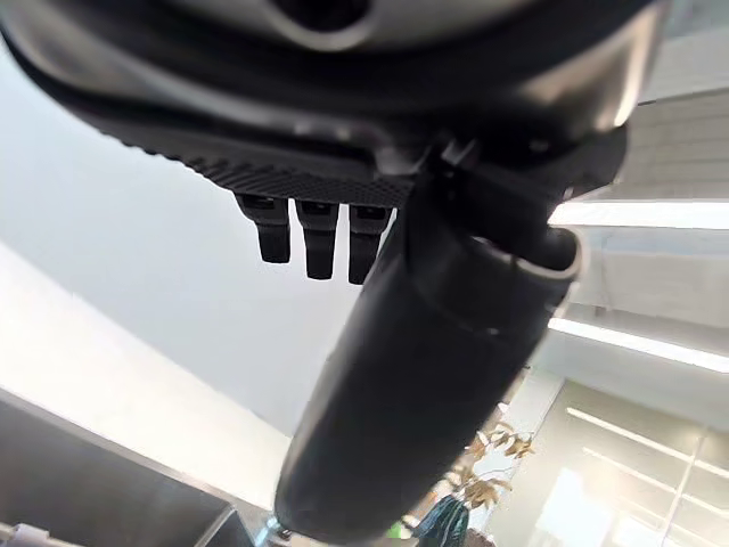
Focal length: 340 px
Given the spot at <379, 25> and the spot at <410, 475>, the farther one from the lens is the spot at <410, 475>.
The camera's distance to the spot at <239, 75> comes out to 4.7 centimeters.
The distance between the lens and the spot at <416, 351> is 6.1 centimeters.
In this image, the depth of the spot at <427, 490> is roughly 7.7 centimeters.
In this image, the depth of the spot at <373, 177> is roughly 6.1 centimeters.
The range from the camera to the spot at <490, 392> is 6.4 centimeters.
